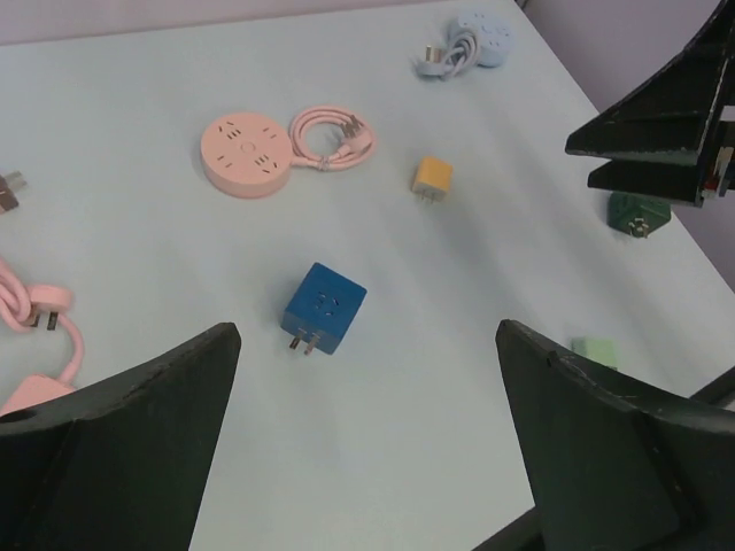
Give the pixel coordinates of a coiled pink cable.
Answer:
[332, 138]

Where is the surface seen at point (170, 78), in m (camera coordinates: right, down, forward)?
(-0.247, -0.246, 0.546)

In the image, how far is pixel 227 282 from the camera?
1.515 feet

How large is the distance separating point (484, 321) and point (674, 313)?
0.945 ft

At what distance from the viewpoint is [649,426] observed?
6.8 centimetres

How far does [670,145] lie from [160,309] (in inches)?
17.21

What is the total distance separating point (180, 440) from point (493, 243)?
51.0 cm

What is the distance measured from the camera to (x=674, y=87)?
0.913 ft

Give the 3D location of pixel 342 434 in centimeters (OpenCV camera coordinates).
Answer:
(-2.8, 14.9, 43.0)

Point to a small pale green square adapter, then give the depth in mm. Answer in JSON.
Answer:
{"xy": [595, 350], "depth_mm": 512}

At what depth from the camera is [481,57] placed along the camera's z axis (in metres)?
0.682

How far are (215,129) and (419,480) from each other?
1.420 ft

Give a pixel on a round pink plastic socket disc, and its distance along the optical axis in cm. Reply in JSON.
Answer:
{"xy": [244, 154], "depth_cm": 50.0}

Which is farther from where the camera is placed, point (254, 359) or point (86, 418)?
point (254, 359)

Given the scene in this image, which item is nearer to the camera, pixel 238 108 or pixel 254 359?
pixel 254 359

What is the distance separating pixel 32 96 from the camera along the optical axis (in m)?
0.490

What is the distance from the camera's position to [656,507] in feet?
0.220

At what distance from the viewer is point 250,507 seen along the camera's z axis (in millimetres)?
386

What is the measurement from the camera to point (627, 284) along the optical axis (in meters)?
0.597

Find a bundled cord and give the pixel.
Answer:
[470,35]

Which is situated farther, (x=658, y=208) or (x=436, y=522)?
(x=658, y=208)
